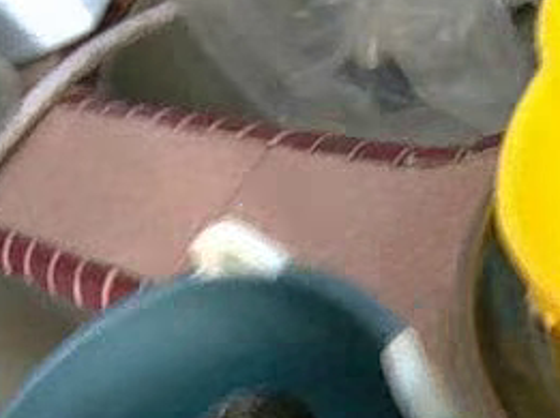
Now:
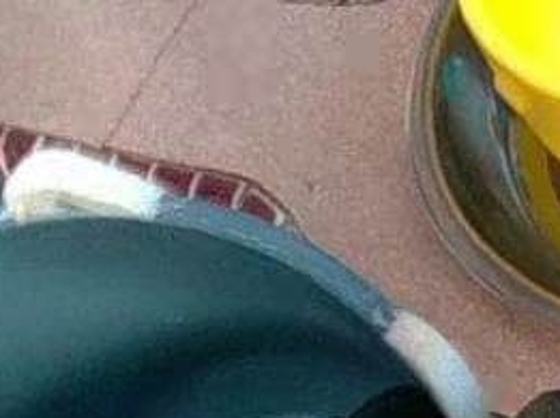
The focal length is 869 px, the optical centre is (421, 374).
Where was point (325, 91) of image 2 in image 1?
[378, 249]
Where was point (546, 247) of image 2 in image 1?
out of view
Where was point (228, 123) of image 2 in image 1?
hidden
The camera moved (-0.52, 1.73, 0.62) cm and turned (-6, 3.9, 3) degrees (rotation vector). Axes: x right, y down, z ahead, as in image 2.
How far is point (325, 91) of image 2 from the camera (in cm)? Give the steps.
In image 1: (378, 249)
Lens distortion: small
Corrected for the turn = (378, 249) rotated by (6, -3.9, -3) degrees = (308, 157)
Parallax in y = 157 - 91 = 66 px
Pixels from centre = 157 - 374 = -217 px
Depth = (focal length * move down - pixels from centre * move ahead) / parallax = (869 * 1.73 - (-217) * 0.62) / 66 = (1503.37 - (-134.54)) / 66 = 1637.91 / 66 = 24.8 cm
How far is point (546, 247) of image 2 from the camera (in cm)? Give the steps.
In image 1: out of view, so can't triangulate
Depth ~ 17.9 cm
